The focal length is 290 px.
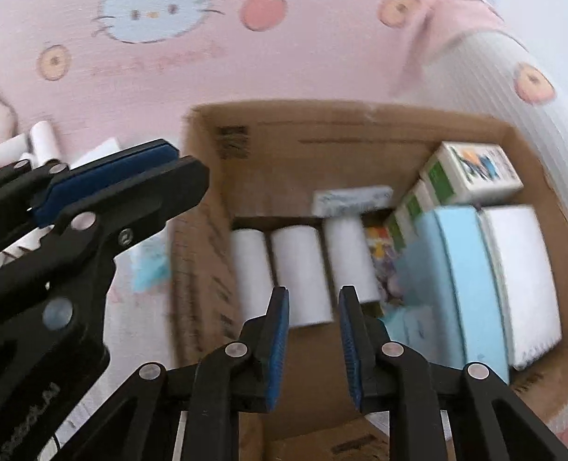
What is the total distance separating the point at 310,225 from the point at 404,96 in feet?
0.98

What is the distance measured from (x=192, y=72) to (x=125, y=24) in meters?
0.15

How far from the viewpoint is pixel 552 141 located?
17.8 centimetres

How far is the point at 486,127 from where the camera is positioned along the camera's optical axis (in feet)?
0.67

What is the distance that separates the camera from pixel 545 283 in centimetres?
16.9

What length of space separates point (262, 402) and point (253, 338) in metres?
0.02

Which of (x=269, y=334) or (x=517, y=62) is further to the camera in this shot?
(x=517, y=62)

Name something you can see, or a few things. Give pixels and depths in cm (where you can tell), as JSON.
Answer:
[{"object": "white notebook", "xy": [524, 278]}, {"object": "light blue book", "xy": [463, 278], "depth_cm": 17.8}, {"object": "cardboard box", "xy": [262, 137]}]

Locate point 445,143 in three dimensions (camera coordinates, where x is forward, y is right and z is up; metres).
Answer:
(0.205, 0.134, 0.073)

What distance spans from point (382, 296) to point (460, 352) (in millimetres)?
111

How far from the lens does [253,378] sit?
0.239 feet

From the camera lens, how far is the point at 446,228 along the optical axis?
0.626 feet

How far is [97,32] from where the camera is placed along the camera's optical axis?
11.24 inches

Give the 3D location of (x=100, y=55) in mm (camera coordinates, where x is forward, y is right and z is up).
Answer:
(312, -292, 261)

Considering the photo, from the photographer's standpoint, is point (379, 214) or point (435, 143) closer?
point (435, 143)

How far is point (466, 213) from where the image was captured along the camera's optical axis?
19.6 cm

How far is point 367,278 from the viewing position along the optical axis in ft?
0.89

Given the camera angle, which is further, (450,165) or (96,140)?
(96,140)
